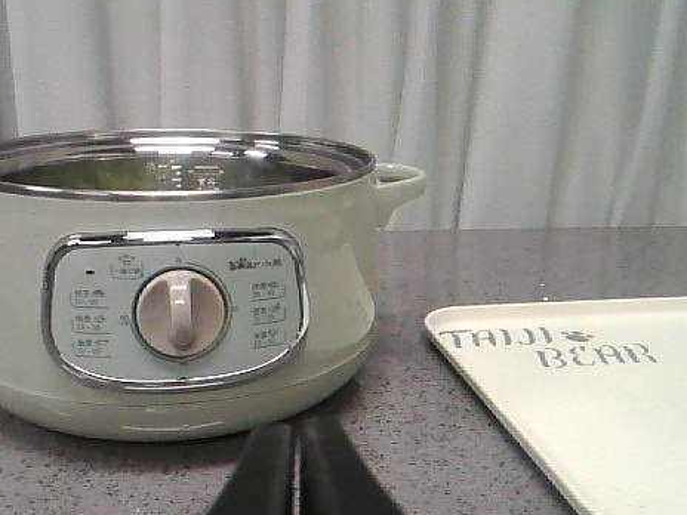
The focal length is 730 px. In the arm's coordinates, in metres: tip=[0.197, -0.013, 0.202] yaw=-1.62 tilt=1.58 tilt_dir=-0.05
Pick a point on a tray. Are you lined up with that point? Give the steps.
Tray: pixel (641, 401)
Where the gripper would land if lowered straight down: below the image
Gap right in the image ~ 0.209 m
Gap up in the image ~ 0.266 m
Image right, in the arm's axes = (cos(yaw), sin(yaw)) = (cos(-1.62), sin(-1.62)) = (-0.049, -0.999)
Image up, in the arm's axes = (-sin(yaw), cos(yaw)) = (0.999, -0.049)
Move = gap right * image right + gap up * image up = 0.209 * (-0.049, -0.999) + 0.266 * (0.999, -0.049) = (0.255, -0.222) m
Goal = tip + move = (0.197, -0.013) + (0.255, -0.222) = (0.452, -0.235) m
Distance to move = sqrt(0.255**2 + (-0.222)**2) = 0.338 m
Lined up (within 0.02 m)? 0.338 >= 0.02, so no
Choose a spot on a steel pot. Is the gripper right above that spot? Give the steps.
Steel pot: pixel (162, 286)
Where the gripper would land if lowered straight down: below the image
Gap right in the image ~ -0.052 m
Gap up in the image ~ 0.194 m
Image right, in the arm's axes = (cos(yaw), sin(yaw)) = (cos(-1.62), sin(-1.62)) = (-0.049, -0.999)
Image up, in the arm's axes = (-sin(yaw), cos(yaw)) = (0.999, -0.049)
Move = gap right * image right + gap up * image up = -0.052 * (-0.049, -0.999) + 0.194 * (0.999, -0.049) = (0.196, 0.042) m
Goal = tip + move = (0.197, -0.013) + (0.196, 0.042) = (0.393, 0.029) m
Distance to move = sqrt(0.196**2 + 0.042**2) = 0.200 m
Lined up (within 0.02 m)? 0.200 >= 0.02, so no
